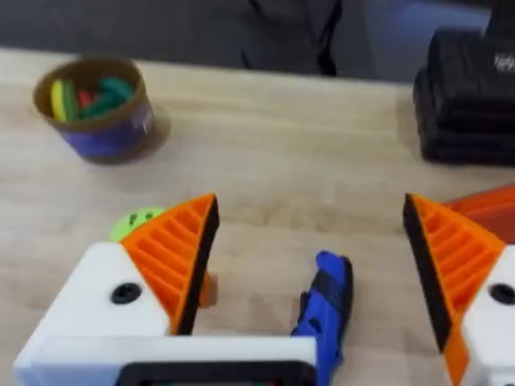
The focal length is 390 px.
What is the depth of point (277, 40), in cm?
168.0
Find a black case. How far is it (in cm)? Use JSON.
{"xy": [510, 97], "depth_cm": 48.4}
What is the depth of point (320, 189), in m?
0.544
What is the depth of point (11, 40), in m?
2.303
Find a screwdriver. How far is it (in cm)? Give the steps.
Pixel: (327, 306)
Opposite edges: (299, 314), (346, 323)
Size in the image = √((346 - 299)² + (323 - 314)²) = 48 px
Real size ≈ 5.0 cm
Distance = focal length · real size / size in the image = 390 · 5.0 / 48 = 40.6 cm
